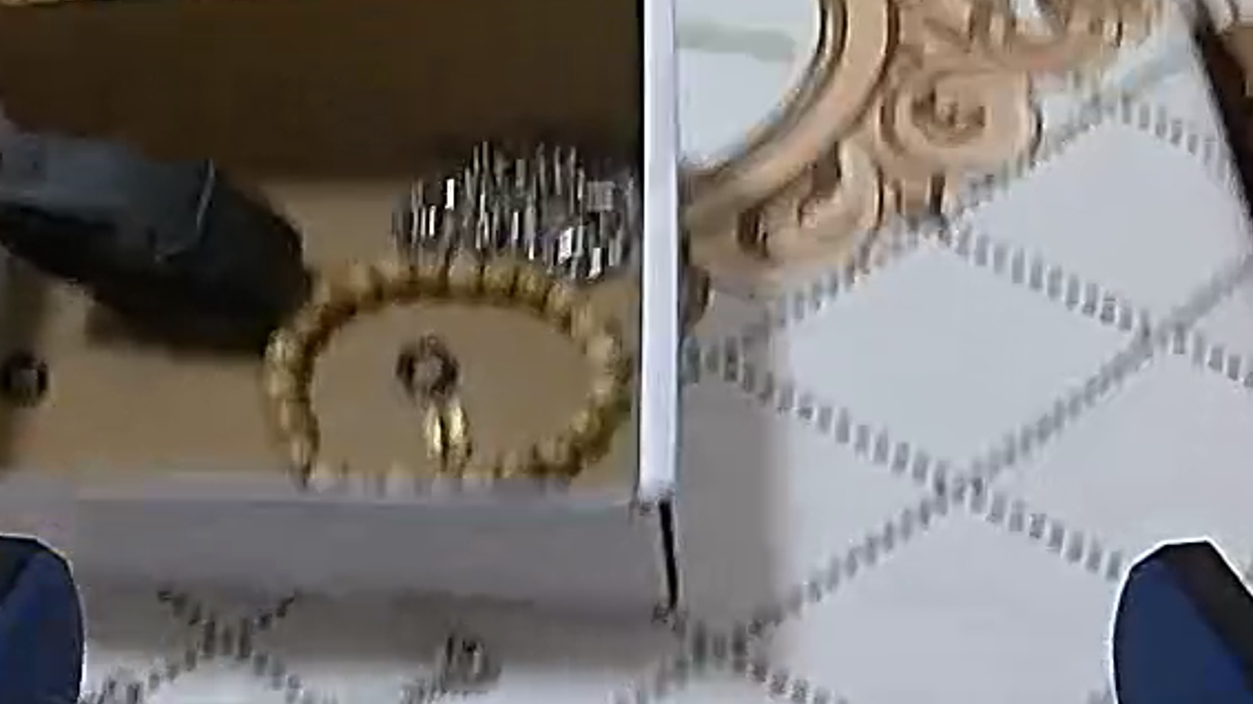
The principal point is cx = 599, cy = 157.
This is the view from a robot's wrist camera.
From the gripper camera's point of view, where exactly is the black watch? Please answer with x, y, z in cm using the axes x right, y up, z forward. (-9.9, -1.3, 28.9)
